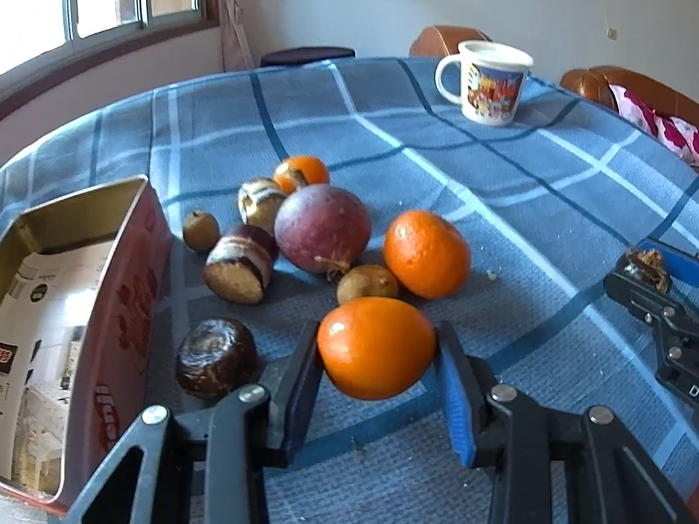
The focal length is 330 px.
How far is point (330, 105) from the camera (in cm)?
36.5
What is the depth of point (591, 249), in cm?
21.2
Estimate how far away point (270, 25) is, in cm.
195.5
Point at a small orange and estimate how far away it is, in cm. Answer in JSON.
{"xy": [377, 345], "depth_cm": 9.0}
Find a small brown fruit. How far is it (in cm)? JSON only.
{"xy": [201, 230], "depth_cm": 18.4}
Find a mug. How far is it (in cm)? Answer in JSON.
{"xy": [495, 70], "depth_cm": 33.5}
